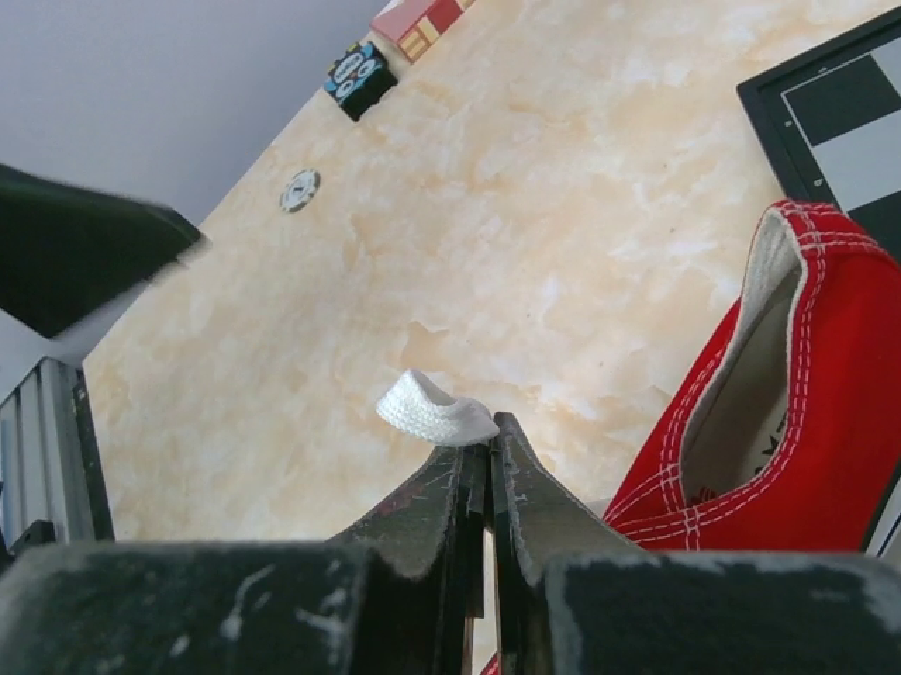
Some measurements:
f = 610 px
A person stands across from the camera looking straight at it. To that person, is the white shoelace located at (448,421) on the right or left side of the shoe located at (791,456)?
Right
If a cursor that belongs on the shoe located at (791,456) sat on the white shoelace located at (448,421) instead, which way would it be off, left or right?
Left
